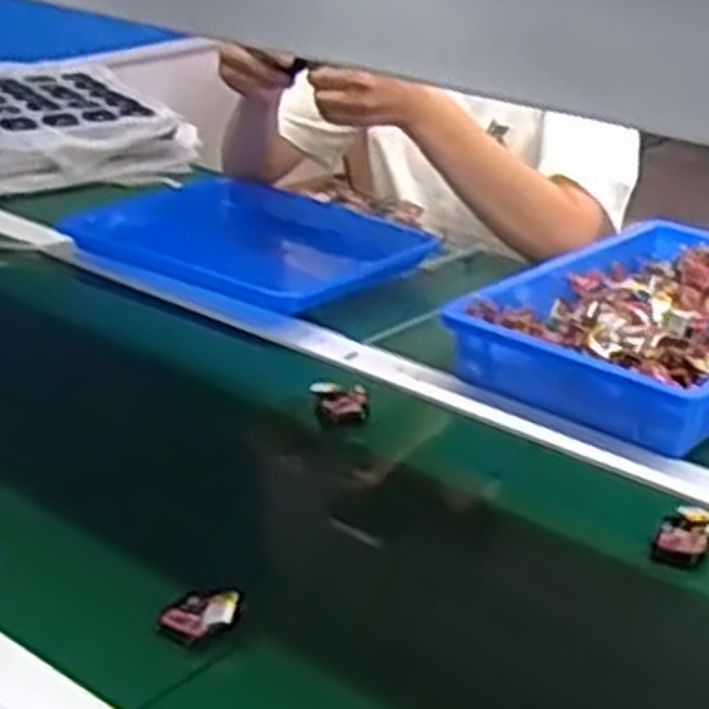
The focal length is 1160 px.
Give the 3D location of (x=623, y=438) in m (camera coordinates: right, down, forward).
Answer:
(0.205, 0.064, 0.858)

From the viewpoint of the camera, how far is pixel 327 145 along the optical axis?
1.37 meters

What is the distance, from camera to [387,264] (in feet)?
3.67

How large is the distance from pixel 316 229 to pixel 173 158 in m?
0.27

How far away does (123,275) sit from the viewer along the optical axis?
1291mm

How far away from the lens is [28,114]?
4.624 feet

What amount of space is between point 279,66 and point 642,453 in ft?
1.66

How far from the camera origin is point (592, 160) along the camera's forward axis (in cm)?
118.4

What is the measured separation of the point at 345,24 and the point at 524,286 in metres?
0.67

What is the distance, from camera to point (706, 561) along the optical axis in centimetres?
72.1

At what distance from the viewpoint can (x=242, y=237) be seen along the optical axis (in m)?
1.29

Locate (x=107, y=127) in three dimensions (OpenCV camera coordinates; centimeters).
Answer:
(-27.5, -25.4, 137.7)

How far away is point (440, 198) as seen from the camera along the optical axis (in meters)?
1.31

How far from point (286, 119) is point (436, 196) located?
0.615ft

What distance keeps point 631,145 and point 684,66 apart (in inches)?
36.17

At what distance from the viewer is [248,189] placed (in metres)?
1.28

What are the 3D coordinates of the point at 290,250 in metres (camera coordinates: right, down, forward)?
(-0.067, -0.112, 1.296)

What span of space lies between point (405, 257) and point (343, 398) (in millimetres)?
258
